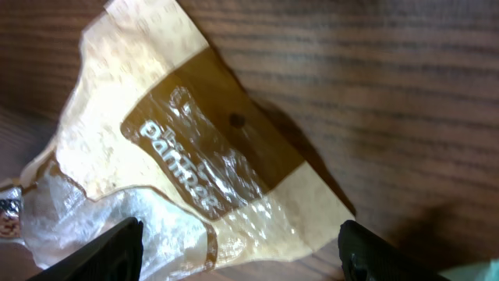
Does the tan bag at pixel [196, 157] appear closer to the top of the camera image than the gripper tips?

yes

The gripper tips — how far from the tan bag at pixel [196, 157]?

4.3 cm

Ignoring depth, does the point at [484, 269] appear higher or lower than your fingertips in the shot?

lower

